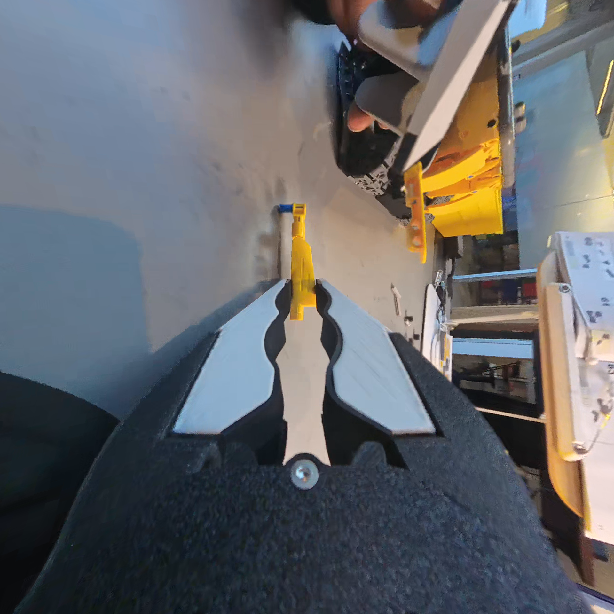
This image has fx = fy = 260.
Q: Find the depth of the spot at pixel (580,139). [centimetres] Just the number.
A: 367
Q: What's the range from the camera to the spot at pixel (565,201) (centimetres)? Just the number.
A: 355
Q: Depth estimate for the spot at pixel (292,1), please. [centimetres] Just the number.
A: 18
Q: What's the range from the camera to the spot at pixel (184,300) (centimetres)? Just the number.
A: 11
